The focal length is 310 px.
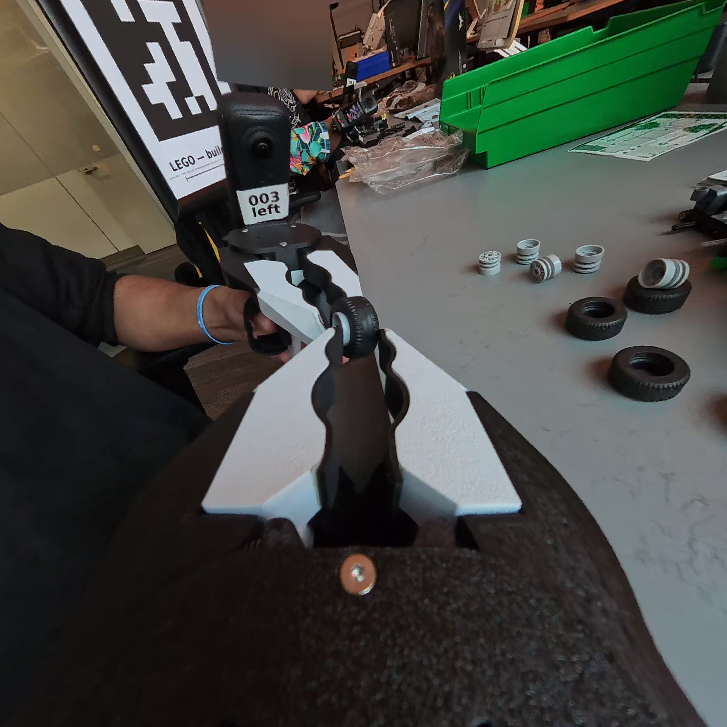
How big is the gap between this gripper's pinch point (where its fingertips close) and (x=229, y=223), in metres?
0.532

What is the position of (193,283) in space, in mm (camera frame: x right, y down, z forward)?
(-657, -311, 1180)

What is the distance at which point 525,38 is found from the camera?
3124 mm

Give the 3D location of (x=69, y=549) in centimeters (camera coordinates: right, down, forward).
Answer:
(-16.3, 10.4, 16.9)

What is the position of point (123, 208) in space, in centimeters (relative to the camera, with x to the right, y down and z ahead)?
(-242.2, -156.3, 307.5)

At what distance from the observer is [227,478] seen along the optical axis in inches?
2.72

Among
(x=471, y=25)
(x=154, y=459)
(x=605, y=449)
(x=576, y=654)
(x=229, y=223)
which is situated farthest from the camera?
(x=471, y=25)

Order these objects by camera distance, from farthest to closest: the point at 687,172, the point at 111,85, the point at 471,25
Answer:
the point at 471,25 > the point at 111,85 > the point at 687,172

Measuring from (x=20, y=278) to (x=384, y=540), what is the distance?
411mm

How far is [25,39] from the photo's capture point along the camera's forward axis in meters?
2.102

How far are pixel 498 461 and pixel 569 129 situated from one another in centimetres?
56.7

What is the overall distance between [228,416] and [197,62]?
0.613m

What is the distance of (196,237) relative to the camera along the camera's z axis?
42.80 inches

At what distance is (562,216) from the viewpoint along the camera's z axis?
1.006 feet

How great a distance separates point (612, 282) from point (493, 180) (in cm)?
28.1

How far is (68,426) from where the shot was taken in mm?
198

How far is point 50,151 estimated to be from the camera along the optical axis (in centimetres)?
242.4

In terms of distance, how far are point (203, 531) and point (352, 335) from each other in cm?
10.0

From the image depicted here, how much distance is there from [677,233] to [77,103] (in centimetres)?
380.2

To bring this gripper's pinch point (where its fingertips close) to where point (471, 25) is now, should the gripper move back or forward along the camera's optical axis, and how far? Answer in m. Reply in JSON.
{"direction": "forward", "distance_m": 3.217}

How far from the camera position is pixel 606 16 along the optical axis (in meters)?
2.332

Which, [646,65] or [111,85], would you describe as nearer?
[111,85]

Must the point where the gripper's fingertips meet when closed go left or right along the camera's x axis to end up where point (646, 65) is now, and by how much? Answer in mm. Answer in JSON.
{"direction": "right", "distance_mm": 360}

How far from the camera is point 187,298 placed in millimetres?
367

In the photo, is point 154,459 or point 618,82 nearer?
point 154,459

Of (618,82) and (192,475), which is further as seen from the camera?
(618,82)

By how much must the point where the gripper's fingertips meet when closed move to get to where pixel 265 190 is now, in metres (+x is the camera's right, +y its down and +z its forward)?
(-0.074, -0.116, 0.080)
